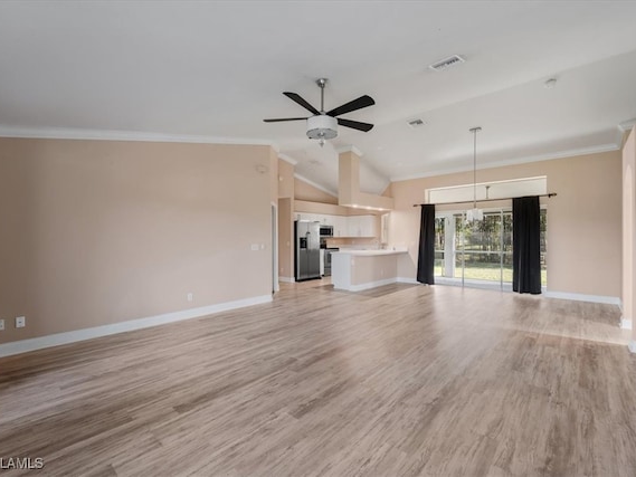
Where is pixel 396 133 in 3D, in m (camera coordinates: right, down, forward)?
(1.69, -2.25, 6.31)

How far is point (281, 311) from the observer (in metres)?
5.43

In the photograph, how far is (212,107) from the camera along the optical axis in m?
3.89

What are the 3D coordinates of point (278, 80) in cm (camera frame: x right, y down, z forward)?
(-43, -175, 329)

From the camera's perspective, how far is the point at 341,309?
5507 mm

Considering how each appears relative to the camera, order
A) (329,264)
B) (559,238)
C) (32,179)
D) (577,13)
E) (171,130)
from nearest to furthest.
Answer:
(577,13)
(32,179)
(171,130)
(559,238)
(329,264)

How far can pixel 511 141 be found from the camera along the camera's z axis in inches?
239

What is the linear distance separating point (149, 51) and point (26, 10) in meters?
0.75

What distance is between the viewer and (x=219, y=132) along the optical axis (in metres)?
4.97

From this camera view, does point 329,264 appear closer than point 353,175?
No

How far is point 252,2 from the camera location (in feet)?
6.95

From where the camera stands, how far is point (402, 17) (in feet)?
7.64

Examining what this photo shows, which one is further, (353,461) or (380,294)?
(380,294)

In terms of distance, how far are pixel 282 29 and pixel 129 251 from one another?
3770 mm

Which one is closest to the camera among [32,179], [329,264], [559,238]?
[32,179]

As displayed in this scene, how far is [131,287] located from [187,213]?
4.58ft

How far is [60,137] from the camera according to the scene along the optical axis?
403 cm

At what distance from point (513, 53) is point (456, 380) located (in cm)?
331

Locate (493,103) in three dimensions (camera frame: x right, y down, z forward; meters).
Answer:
(2.88, -2.21, 4.78)

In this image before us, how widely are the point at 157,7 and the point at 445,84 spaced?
122 inches

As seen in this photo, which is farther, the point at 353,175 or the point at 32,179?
the point at 353,175

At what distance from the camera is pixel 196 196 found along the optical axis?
16.7 feet

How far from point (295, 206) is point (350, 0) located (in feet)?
22.8
